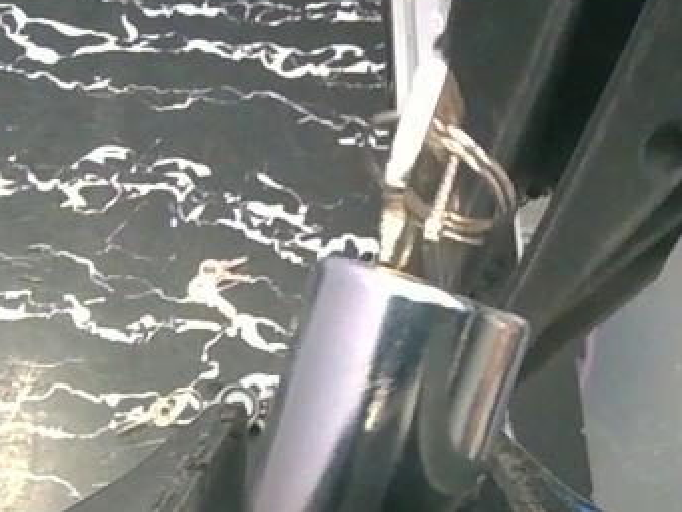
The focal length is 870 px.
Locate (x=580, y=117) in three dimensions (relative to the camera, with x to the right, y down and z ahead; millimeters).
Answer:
(47, -27, 172)

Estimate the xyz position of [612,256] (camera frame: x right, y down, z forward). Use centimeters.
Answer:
(4.8, 0.0, 15.1)

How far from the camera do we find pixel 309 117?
2.080ft

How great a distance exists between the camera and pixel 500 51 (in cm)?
15.1

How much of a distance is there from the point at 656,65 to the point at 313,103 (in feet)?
1.680

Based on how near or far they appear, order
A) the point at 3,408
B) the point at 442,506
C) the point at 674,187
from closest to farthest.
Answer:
the point at 442,506
the point at 674,187
the point at 3,408

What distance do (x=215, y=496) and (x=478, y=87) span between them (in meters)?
0.083

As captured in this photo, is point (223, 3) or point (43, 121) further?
point (223, 3)

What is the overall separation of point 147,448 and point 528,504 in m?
0.423

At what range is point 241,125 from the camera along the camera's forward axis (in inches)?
24.26

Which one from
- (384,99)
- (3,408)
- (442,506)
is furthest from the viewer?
(384,99)

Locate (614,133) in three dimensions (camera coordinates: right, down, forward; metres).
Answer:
(0.046, -0.020, 0.145)

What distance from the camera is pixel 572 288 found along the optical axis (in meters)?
0.151

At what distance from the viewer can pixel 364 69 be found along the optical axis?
0.665m

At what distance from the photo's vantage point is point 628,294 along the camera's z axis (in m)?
0.159

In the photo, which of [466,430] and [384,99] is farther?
[384,99]

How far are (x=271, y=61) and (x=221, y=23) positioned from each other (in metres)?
0.047

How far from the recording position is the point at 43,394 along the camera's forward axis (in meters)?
0.494

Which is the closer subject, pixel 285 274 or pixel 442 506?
pixel 442 506

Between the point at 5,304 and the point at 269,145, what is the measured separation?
8.14 inches

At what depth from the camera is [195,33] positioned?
64.6 centimetres

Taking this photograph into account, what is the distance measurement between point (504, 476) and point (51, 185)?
49.6cm

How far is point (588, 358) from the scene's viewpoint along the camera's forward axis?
59.0 cm
